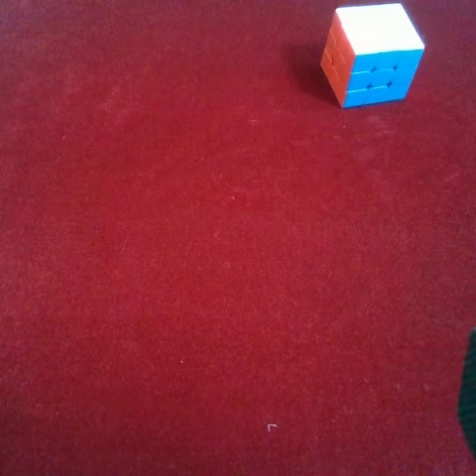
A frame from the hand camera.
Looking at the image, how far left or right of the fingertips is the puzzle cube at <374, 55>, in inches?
Roughly 5.4 in right for the puzzle cube at <374, 55>.

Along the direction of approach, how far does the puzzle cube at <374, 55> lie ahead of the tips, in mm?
375 mm.

